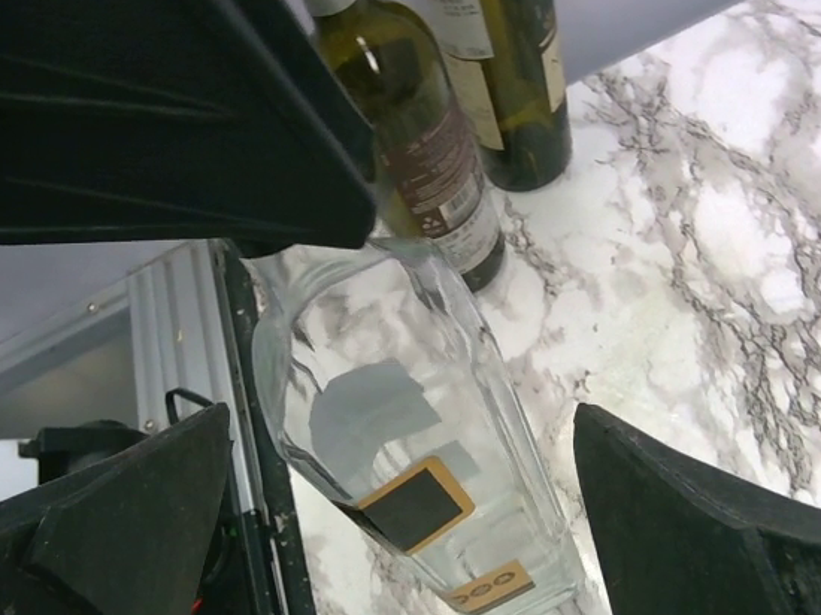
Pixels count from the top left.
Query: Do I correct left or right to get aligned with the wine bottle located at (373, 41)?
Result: Left.
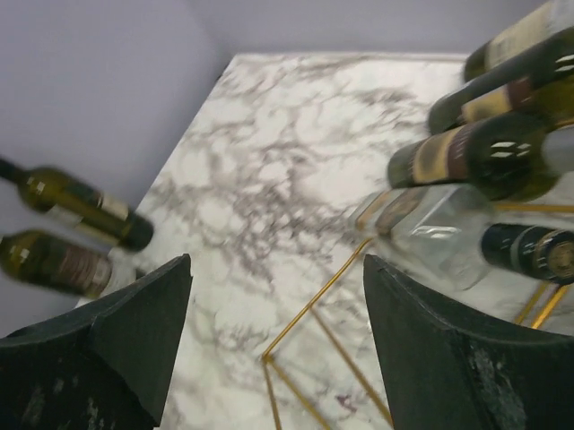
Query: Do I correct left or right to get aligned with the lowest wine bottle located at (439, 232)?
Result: Right.
